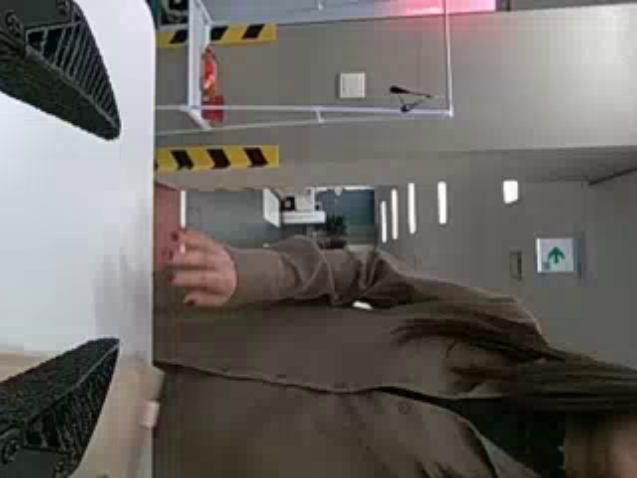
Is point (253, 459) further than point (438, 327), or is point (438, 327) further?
point (438, 327)

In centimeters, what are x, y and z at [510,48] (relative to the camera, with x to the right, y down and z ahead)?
(89.4, -89.1, 207.1)

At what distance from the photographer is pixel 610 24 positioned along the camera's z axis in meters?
2.06

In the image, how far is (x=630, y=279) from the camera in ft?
8.22

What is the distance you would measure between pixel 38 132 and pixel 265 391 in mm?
425

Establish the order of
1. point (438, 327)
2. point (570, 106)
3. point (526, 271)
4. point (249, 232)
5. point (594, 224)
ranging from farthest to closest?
point (249, 232)
point (526, 271)
point (594, 224)
point (570, 106)
point (438, 327)

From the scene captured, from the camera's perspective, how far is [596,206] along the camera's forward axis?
9.159 ft

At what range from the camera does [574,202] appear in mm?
3036

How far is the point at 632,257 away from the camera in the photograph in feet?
8.16

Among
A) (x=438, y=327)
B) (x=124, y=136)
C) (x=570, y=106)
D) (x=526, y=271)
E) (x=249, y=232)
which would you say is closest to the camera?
(x=124, y=136)

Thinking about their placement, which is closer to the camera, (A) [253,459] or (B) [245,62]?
(A) [253,459]

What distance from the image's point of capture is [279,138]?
2.10 meters

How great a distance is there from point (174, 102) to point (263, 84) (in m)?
0.47

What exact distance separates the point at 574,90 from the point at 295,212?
7437 millimetres

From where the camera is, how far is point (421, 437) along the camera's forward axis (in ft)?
1.74

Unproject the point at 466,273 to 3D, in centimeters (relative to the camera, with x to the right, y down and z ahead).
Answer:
(181.6, 43.0, 546.4)

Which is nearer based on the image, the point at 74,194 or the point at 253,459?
the point at 74,194

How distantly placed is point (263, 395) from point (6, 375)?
348mm

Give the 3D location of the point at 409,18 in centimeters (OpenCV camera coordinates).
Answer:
(43.4, -106.6, 210.9)

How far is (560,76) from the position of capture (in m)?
2.05

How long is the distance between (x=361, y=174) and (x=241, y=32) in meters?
0.98

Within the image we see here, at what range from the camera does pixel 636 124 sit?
202.8 centimetres

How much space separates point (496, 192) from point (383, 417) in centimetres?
427.7
